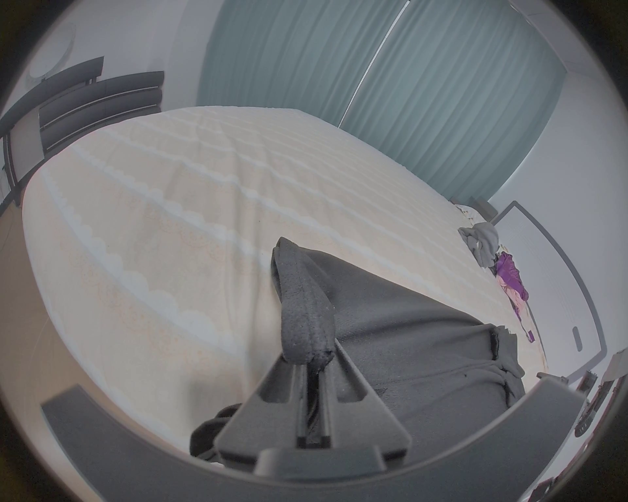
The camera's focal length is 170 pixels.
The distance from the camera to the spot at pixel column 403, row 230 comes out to 11.9 in.
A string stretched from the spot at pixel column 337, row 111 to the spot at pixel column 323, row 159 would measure 50.5 in.
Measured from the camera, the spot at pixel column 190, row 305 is 3.8 in away.
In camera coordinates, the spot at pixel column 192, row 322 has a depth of 3.6 in.
